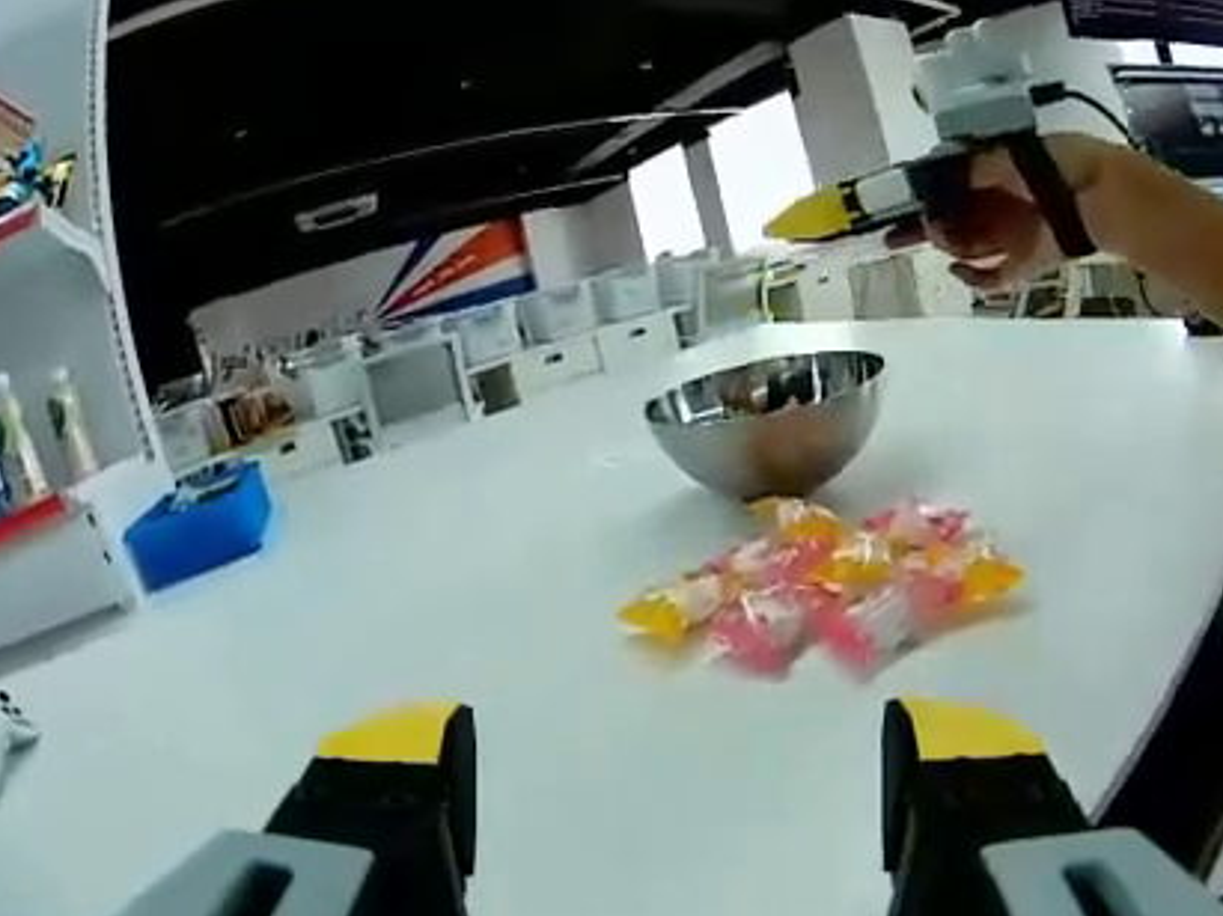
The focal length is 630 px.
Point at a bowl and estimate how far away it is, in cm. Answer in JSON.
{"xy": [775, 426], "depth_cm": 41.3}
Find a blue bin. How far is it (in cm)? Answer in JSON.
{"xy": [180, 539], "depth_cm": 60.4}
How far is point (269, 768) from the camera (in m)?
0.26
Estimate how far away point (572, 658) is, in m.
0.34
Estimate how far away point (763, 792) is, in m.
0.21
